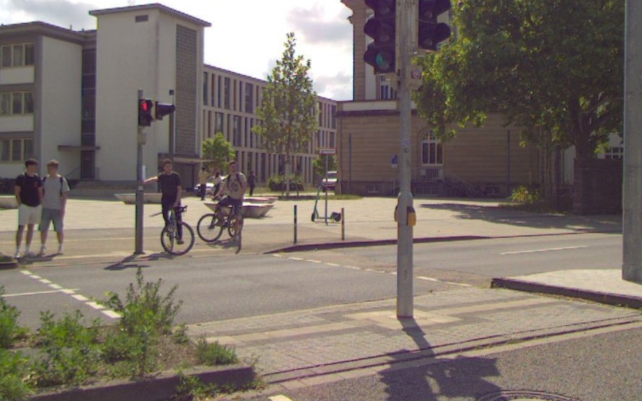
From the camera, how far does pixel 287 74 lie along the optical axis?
41.7 m

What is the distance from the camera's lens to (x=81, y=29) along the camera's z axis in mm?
51549

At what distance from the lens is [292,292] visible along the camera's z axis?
8785mm

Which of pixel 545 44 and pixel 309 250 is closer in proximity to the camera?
pixel 309 250

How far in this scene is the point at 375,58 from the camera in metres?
7.16

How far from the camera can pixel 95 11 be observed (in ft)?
169

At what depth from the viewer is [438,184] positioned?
4909 cm

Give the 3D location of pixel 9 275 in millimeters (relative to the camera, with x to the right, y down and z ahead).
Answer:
(-4724, 1084, 10879)

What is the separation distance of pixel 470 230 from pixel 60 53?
4005cm

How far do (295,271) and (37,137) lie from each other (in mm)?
43276

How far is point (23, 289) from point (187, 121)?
151 feet

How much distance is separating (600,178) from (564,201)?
1.99 m

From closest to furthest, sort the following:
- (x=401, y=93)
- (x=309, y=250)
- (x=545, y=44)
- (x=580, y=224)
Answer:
(x=401, y=93)
(x=309, y=250)
(x=580, y=224)
(x=545, y=44)

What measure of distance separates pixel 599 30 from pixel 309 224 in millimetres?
15464

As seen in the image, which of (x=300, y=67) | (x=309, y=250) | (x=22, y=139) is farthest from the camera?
(x=22, y=139)

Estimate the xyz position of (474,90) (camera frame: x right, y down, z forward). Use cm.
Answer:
(683, -471, 3151)

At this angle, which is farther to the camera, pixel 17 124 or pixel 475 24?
pixel 17 124

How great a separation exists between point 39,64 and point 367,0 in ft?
155

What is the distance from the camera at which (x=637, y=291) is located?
25.7ft

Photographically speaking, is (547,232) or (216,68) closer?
(547,232)

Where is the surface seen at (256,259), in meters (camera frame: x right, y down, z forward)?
(-1.17, 1.01, 12.94)

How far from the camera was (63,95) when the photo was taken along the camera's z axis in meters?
51.4

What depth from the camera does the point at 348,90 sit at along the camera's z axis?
5605 centimetres
